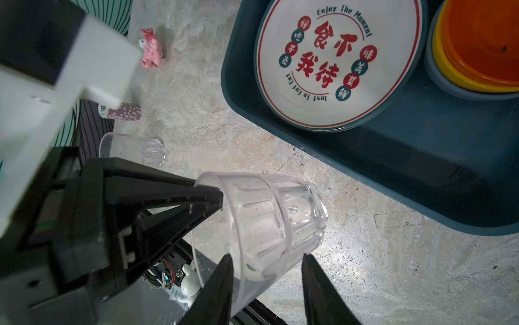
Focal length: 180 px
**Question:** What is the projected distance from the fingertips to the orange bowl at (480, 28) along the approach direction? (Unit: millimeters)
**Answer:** 118 mm

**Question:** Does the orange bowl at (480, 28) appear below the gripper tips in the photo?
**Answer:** no

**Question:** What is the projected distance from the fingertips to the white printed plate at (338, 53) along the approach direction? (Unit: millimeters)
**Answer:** 205 mm

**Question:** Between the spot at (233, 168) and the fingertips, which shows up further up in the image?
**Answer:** the spot at (233, 168)

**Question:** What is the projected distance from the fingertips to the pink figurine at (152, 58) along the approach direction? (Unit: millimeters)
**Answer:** 362 mm

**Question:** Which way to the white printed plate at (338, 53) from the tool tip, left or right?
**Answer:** right

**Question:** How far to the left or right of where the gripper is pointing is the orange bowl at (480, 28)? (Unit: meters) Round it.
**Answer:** right 0.18 m

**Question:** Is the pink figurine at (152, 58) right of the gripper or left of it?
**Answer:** left

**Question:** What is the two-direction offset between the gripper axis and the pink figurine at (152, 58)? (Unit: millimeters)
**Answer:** left 231 mm, up 94 mm

